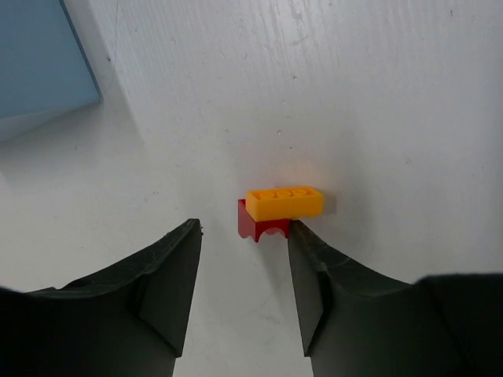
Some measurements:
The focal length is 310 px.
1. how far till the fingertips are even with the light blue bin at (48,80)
0.060 meters.
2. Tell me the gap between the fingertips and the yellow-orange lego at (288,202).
0.029 meters.
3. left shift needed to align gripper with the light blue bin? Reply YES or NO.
YES.
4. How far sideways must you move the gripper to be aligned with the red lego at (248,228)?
Right 0.003 meters.
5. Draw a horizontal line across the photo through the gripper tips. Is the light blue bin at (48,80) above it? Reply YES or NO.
YES.
